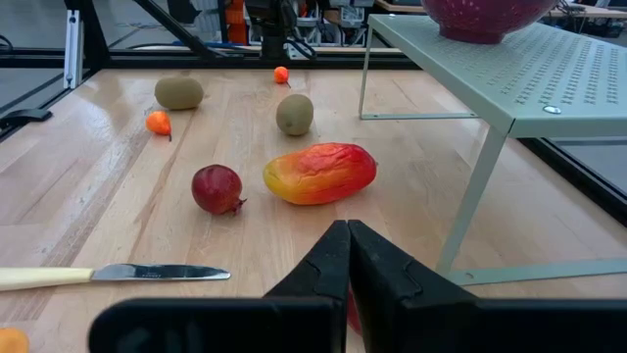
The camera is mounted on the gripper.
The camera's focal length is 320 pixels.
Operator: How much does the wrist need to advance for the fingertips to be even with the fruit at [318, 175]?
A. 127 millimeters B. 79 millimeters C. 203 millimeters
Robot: C
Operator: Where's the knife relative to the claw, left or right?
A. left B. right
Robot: A
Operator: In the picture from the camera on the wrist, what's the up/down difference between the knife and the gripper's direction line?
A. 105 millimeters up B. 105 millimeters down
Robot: B
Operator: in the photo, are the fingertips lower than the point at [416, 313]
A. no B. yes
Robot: A
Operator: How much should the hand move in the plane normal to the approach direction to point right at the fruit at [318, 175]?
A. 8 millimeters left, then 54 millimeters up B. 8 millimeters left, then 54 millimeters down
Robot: B
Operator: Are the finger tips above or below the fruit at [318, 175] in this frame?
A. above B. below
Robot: B
